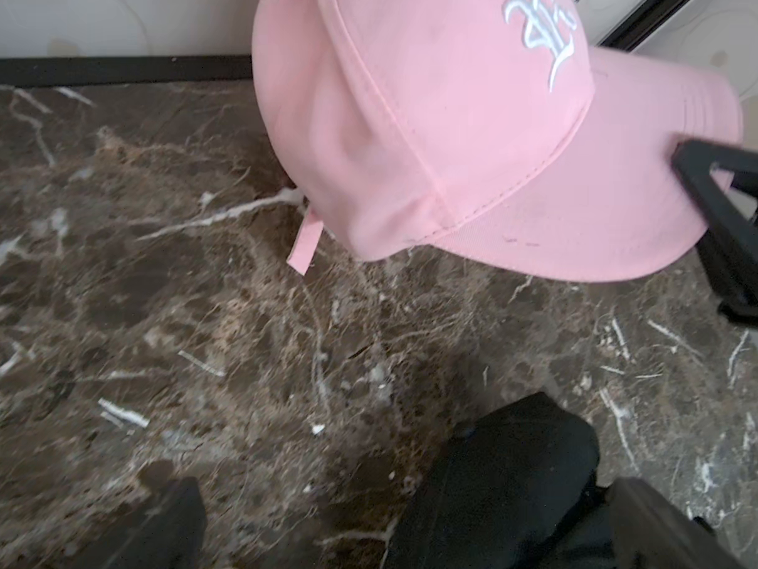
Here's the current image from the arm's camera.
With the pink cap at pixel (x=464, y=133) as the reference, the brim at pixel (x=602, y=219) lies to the right in the picture.
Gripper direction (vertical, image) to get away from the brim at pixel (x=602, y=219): down.
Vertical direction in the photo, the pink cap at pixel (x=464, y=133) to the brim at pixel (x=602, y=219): down.
